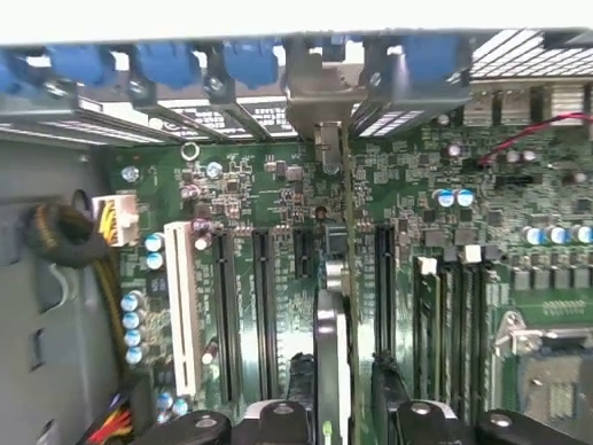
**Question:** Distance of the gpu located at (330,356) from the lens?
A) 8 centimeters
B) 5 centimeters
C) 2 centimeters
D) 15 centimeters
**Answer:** D

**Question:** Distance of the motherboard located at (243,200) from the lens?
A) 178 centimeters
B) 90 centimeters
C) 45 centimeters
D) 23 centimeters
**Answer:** D

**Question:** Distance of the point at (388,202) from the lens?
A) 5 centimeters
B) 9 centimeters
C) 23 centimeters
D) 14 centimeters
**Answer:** C

